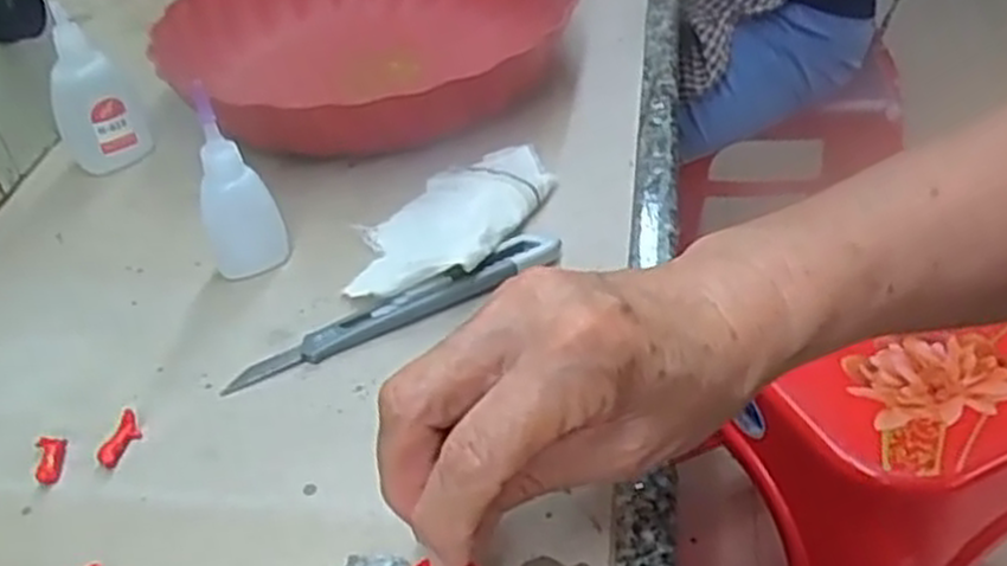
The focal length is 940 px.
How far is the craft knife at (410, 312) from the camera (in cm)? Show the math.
Opposite edges: (224, 388), (560, 240)
Physical size across the view ≈ 15.6 cm
Size in the image = sqrt((560 - 224)^2 + (388 - 240)^2) = 367 px
Depth = focal length * physical size / size in the image = 940 * 15.6 / 367 = 40.0 cm
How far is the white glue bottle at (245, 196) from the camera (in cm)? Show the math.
Opposite edges: (199, 83), (259, 274)
Physical size across the view ≈ 8.9 cm
Size in the image = sqrt((259 - 199)^2 + (274 - 83)^2) = 200 px
Depth = focal length * physical size / size in the image = 940 * 8.9 / 200 = 41.8 cm
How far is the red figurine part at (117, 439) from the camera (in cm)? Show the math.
Opposite edges: (135, 412), (101, 466)
Physical size across the view ≈ 2.4 cm
Size in the image = sqrt((135 - 101)^2 + (466 - 412)^2) = 64 px
Depth = focal length * physical size / size in the image = 940 * 2.4 / 64 = 35.2 cm
